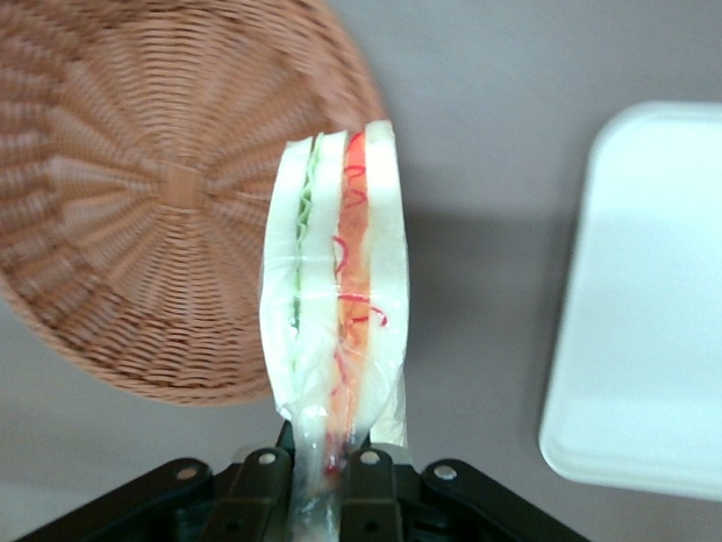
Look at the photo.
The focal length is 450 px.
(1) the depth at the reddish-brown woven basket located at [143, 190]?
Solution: roughly 32 centimetres
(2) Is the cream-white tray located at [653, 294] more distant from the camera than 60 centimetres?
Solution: nope
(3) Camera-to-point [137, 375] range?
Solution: roughly 32 centimetres
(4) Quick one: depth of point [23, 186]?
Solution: roughly 32 centimetres
